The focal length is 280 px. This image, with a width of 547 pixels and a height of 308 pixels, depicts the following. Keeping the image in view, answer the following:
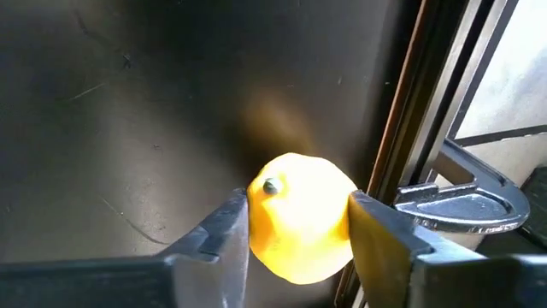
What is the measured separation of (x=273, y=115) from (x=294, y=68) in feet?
0.071

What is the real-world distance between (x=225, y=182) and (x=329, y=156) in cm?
5.6

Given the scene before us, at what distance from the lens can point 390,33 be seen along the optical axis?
120 millimetres

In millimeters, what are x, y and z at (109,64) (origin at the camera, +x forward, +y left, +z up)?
(89, 55, 29)

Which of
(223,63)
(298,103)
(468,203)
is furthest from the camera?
(468,203)

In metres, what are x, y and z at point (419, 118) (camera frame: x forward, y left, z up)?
(0.137, -0.070, 0.018)

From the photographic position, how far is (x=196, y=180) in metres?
0.124

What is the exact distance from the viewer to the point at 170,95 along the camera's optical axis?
100 millimetres

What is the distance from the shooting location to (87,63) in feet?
0.284

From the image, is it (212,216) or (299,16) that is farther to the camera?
(299,16)

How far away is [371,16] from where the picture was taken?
4.44 inches

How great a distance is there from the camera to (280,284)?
194mm

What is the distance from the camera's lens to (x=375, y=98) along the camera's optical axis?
0.136 meters

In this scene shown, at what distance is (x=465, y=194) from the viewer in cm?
16.0

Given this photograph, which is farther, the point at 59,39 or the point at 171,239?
the point at 171,239

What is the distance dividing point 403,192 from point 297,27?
3.96 inches

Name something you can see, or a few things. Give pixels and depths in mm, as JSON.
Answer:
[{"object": "glossy yellow lemon", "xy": [297, 217], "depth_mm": 95}]

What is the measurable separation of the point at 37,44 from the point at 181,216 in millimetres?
83
